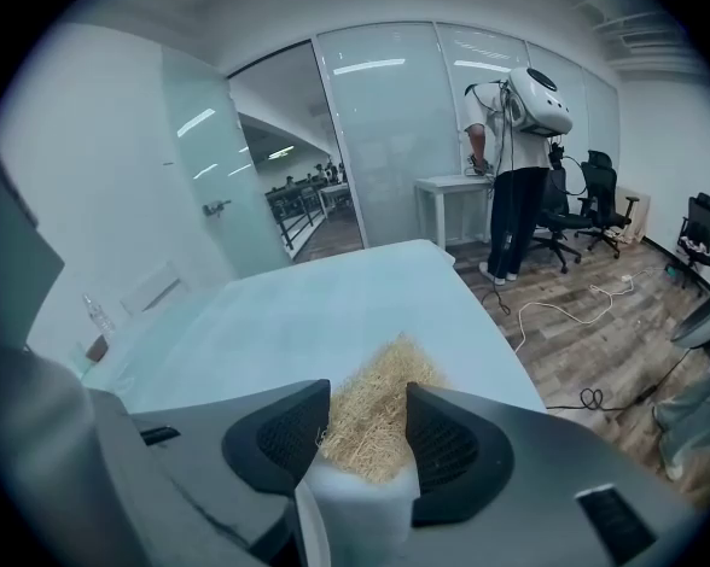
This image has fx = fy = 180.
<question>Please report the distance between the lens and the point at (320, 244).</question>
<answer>Looks like 8.9 feet.</answer>
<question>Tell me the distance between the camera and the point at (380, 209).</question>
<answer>Looks like 5.4 feet.</answer>
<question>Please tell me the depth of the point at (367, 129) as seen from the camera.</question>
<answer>Somewhere near 4.2 feet.</answer>
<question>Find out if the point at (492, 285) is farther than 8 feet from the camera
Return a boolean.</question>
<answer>false</answer>
